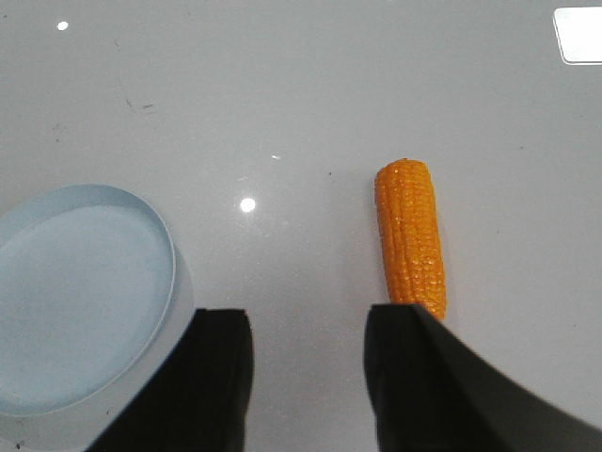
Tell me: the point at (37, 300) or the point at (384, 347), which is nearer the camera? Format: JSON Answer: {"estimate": "point at (384, 347)"}
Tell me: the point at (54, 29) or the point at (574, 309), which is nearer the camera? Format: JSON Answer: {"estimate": "point at (574, 309)"}
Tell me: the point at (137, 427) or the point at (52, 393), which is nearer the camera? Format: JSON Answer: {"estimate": "point at (137, 427)"}
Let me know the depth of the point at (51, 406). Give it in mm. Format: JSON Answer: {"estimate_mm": 334}
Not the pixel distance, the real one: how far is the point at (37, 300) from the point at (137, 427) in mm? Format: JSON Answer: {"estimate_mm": 355}
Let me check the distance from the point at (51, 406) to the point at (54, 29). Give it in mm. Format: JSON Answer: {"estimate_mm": 416}
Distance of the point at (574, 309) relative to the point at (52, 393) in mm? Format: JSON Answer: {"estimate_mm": 378}
